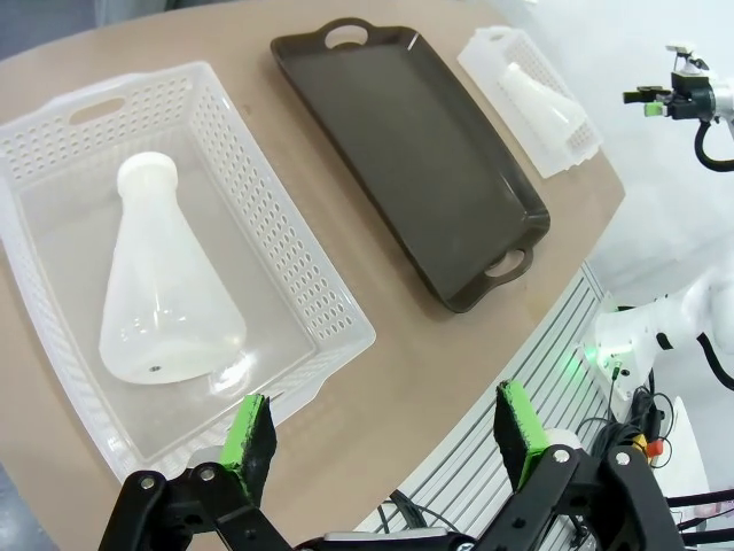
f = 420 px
Measured from the camera, the dark brown handled tray near x=424, y=160 is 517 millimetres away.
Between the surface at x=87, y=302 and the surface at x=166, y=43, the one that lies farther from the camera is the surface at x=166, y=43.
As far as I can tell, the surface at x=440, y=235 is 486 millimetres from the camera.
Taking depth into account, the dark brown handled tray near x=424, y=160 and the surface at x=440, y=235 are 107 millimetres apart.
Looking through the camera, the surface at x=298, y=130 is about 437 millimetres away.
The z-distance from the camera to the surface at x=149, y=225 is 261 millimetres.
The direct distance between the surface at x=665, y=110 and the surface at x=149, y=225 works out to 777 millimetres.
From the camera, the surface at x=665, y=110 is more distant than the surface at x=138, y=533 by 478 millimetres.
